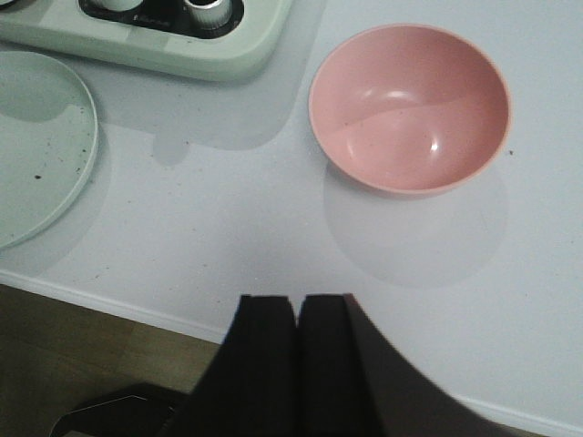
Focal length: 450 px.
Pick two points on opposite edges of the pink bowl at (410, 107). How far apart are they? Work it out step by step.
Actual span ≈ 13.1 cm
Opposite edges: (310, 108), (507, 108)
Apparent span = 507 − 310 = 197 px
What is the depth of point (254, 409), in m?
0.07
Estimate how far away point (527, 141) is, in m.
0.35
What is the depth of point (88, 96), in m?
0.37
